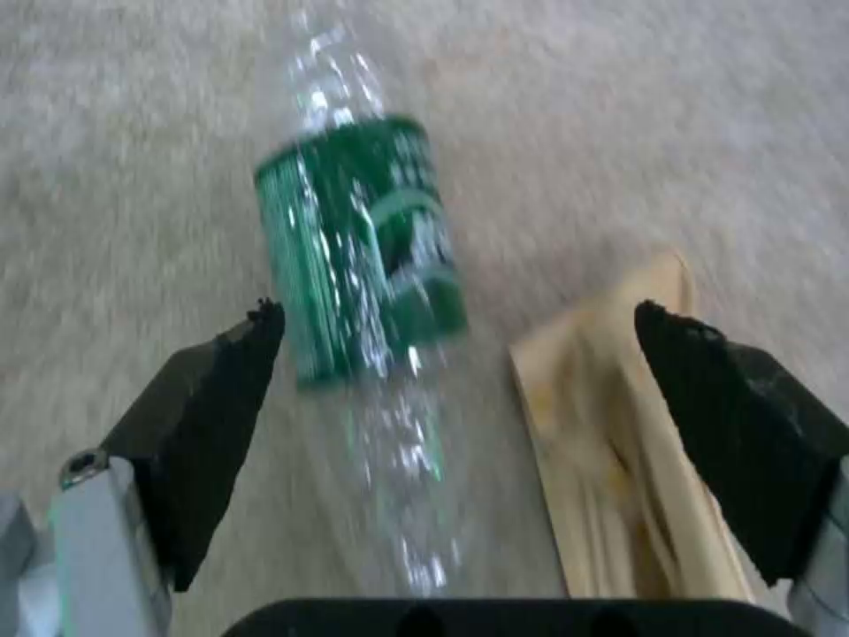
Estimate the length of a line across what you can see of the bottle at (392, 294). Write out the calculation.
Actual size ≈ 5.1 cm
Edges: (287, 312), (458, 283)
Size in the image = √((458 - 287)² + (312 - 283)²) = 173 px
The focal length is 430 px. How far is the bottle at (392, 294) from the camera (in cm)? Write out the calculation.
Depth = focal length × actual size / size in the image = 430 × 5.1 / 173 = 12.7 cm
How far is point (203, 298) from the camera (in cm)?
16.2
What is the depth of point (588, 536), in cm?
16.1
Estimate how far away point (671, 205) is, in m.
0.21
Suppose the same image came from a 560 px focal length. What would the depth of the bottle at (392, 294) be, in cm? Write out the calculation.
Depth = focal length × actual size / size in the image = 560 × 5.1 / 173 = 16.5 cm
